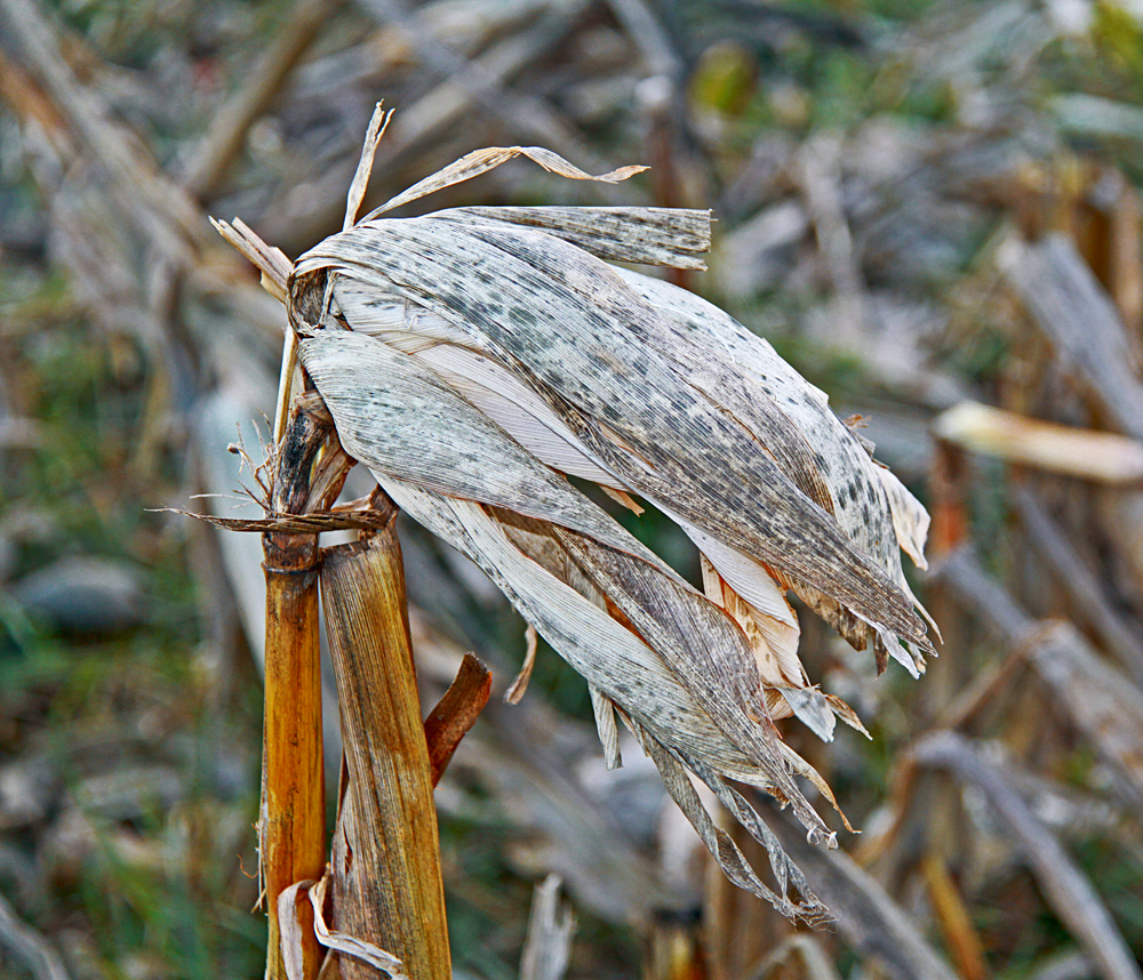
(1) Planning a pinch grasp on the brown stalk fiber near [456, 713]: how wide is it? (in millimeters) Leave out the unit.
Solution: 14
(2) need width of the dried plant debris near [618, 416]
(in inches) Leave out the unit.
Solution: 4.3
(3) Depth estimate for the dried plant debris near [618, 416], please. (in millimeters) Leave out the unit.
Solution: 416
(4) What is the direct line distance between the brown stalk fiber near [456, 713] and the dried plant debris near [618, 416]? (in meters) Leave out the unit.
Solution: 0.122
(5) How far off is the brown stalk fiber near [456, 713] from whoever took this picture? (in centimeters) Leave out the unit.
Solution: 47.1
